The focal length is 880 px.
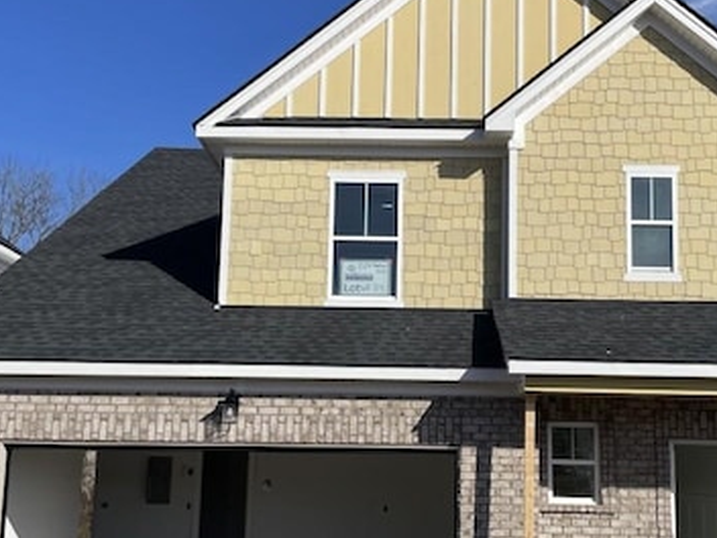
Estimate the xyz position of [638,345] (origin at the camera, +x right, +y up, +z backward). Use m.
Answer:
(3.11, -0.84, -9.50)

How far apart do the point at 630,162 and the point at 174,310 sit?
6154mm

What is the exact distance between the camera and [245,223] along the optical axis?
11.7 meters

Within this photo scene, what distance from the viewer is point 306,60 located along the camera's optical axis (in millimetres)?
12151

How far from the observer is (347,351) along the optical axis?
33.4 ft

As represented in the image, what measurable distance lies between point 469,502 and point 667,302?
11.8ft

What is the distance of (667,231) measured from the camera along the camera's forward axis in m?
11.1

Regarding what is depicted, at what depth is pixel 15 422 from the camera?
10.2m

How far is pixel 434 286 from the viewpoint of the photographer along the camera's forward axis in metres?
11.4

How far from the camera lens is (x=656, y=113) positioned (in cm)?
1124

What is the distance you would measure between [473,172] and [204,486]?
8.33 meters

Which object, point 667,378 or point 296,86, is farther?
point 296,86

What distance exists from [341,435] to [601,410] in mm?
3093

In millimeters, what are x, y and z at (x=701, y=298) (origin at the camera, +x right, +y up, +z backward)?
(4327, -367, -10796)

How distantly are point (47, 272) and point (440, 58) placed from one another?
617 centimetres

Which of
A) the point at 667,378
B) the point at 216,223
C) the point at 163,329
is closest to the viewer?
the point at 667,378

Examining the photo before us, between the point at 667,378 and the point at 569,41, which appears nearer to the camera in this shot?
the point at 667,378

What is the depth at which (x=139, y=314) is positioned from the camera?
442 inches

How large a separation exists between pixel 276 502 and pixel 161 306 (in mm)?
5941

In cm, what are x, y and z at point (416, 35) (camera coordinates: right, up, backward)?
(82, 322, -1238)

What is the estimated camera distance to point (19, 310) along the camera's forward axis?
11.2 metres

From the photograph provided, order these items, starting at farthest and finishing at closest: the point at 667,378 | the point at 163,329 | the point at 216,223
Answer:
the point at 216,223 > the point at 163,329 > the point at 667,378

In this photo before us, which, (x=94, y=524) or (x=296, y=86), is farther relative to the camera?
(x=94, y=524)
